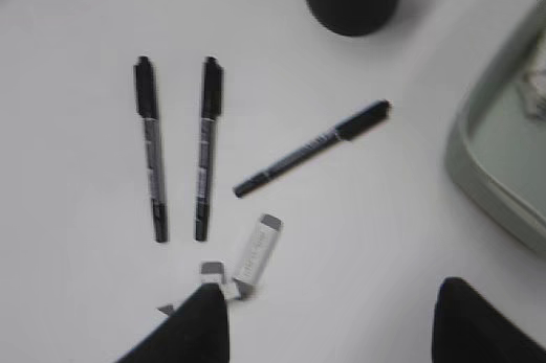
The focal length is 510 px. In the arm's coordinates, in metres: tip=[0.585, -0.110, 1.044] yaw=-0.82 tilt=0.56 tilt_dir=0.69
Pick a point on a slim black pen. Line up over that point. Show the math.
Slim black pen: pixel (213, 73)
Going straight down, the gripper lands at: (312, 295)
Gap right in the picture ≈ -0.075 m
Gap up in the picture ≈ 0.169 m
Picture right, in the arm's axes = (cos(yaw), sin(yaw)) = (cos(-0.82), sin(-0.82)) = (0.682, -0.731)
Picture up, in the arm's axes = (-sin(yaw), cos(yaw)) = (0.731, 0.682)
Move = gap right × picture right + gap up × picture up = -0.075 × (0.682, -0.731) + 0.169 × (0.731, 0.682) = (0.072, 0.170) m
Target = tip + move = (0.585, -0.110) + (0.072, 0.170) = (0.657, 0.060) m
Length of the move = √(0.072² + 0.170²) = 0.185 m
Lined up already (within 0.02 m)? 0.185 ≥ 0.02, so no
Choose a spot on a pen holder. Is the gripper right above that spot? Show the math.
Pen holder: pixel (352, 8)
Going straight down, the gripper lands at: (312, 295)
Gap right in the picture ≈ 0.029 m
Gap up in the picture ≈ 0.208 m
Picture right, in the arm's axes = (cos(yaw), sin(yaw)) = (cos(-0.82), sin(-0.82)) = (0.682, -0.731)
Picture up, in the arm's axes = (-sin(yaw), cos(yaw)) = (0.731, 0.682)
Move = gap right × picture right + gap up × picture up = 0.029 × (0.682, -0.731) + 0.208 × (0.731, 0.682) = (0.172, 0.121) m
Target = tip + move = (0.585, -0.110) + (0.172, 0.121) = (0.757, 0.011) m
Length of the move = √(0.172² + 0.121²) = 0.210 m
Lined up (within 0.02 m)? 0.210 ≥ 0.02, so no
